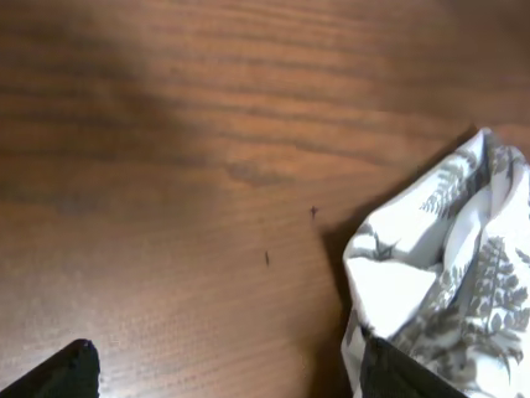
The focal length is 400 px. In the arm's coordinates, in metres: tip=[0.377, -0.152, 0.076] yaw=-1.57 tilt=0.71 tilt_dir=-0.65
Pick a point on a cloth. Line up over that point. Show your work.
Cloth: pixel (482, 290)
Where the gripper would land: (126, 312)
Error right in the image ≈ 0.172 m
Error up in the image ≈ 0.006 m
Image right, in the arm's axes = (cos(yaw), sin(yaw)) = (cos(-1.57), sin(-1.57)) = (0.001, -1.000)
Image up, in the arm's axes = (-sin(yaw), cos(yaw)) = (1.000, 0.001)
Move = error right · image right + error up · image up = 0.172 · (0.001, -1.000) + 0.006 · (1.000, 0.001) = (0.006, -0.172) m
Goal = tip + move = (0.377, -0.152) + (0.006, -0.172) = (0.383, -0.324) m
Length of the move = √(0.006² + (-0.172)²) = 0.172 m
Lined up already (within 0.02 m)? 0.172 ≥ 0.02, so no
